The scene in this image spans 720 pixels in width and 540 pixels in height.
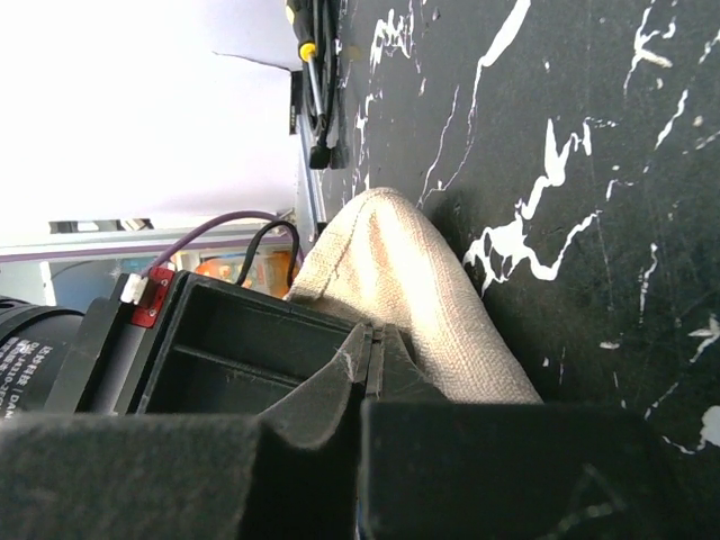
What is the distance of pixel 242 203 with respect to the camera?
725 mm

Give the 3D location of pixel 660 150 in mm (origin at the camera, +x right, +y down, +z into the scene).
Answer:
(46, -18, 70)

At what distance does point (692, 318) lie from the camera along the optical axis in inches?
2.62

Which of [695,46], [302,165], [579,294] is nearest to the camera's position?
[695,46]

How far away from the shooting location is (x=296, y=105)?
573 mm

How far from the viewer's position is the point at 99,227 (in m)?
0.732

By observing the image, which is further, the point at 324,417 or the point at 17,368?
the point at 17,368

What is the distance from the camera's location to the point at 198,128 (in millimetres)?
583

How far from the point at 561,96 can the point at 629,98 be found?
0.019 m

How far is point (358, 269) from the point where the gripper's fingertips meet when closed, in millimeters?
25

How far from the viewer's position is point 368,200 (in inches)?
6.65

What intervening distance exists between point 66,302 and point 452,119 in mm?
983

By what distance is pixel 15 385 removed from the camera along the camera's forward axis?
0.162 metres

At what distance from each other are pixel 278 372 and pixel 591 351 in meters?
0.098

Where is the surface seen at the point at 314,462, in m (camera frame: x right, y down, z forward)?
(-0.004, 0.018, 0.045)

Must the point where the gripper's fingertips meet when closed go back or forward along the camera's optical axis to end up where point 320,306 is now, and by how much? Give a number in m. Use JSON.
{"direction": "forward", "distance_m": 0.025}

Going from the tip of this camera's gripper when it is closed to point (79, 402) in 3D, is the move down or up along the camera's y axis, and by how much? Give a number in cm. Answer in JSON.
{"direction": "down", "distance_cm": 1.9}

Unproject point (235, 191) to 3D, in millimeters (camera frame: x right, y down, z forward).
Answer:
(-172, -109, 697)

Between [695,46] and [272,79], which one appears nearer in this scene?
[695,46]

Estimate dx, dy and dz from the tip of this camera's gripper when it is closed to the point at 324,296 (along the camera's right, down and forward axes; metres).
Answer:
(-0.016, -0.010, 0.024)

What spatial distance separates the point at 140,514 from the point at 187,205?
2.375 ft

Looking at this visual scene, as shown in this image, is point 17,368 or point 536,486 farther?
point 17,368

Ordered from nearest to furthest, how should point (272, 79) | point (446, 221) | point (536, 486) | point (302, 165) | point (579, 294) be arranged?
point (536, 486), point (579, 294), point (446, 221), point (272, 79), point (302, 165)

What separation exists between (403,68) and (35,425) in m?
0.182

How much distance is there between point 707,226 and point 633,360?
0.087 ft

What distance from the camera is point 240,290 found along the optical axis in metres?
0.160

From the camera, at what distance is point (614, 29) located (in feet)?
0.255
